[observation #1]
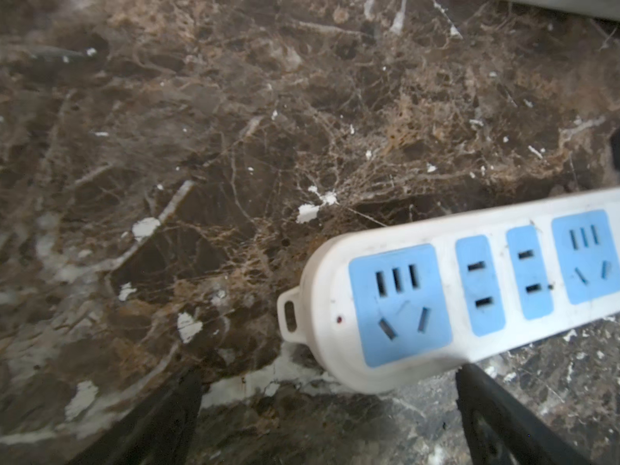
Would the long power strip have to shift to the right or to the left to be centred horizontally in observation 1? left
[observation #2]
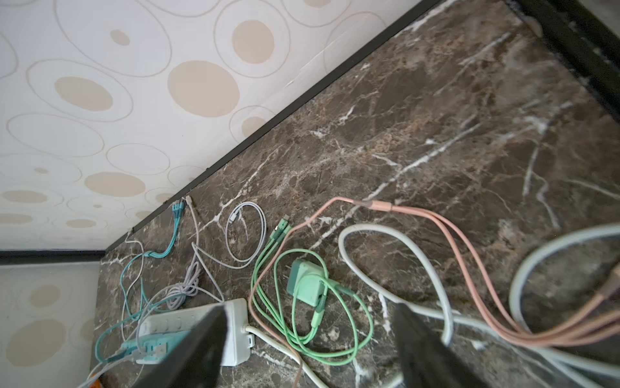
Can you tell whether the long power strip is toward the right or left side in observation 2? left
